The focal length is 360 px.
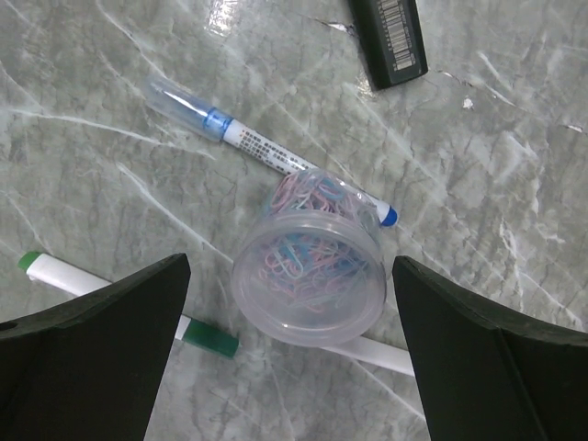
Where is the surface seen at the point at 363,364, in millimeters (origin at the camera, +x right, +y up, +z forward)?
(37, -87, 214)

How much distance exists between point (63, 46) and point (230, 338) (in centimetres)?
16.9

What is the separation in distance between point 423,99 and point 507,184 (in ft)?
0.21

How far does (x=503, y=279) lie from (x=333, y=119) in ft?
0.42

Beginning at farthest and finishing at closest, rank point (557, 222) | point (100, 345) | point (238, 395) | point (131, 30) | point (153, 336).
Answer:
point (238, 395), point (557, 222), point (131, 30), point (153, 336), point (100, 345)

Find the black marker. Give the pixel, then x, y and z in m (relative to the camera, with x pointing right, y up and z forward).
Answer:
(390, 37), at (0.038, 0.077, 0.152)

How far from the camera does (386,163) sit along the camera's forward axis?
18.1 cm

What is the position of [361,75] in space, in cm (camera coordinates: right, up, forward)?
(2.8, 6.7, 16.9)

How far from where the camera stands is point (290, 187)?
0.532 ft

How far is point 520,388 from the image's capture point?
61 mm

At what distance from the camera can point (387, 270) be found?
198mm

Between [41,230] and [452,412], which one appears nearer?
[452,412]

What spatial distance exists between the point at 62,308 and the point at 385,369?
0.18 meters

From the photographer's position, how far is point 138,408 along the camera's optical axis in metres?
0.10

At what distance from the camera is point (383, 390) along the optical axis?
21.9 centimetres

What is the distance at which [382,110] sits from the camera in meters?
0.17

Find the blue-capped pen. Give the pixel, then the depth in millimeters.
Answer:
[248, 142], 168 millimeters

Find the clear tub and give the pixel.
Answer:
(308,271)

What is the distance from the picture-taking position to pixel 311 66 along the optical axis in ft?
0.55

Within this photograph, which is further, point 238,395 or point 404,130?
point 238,395
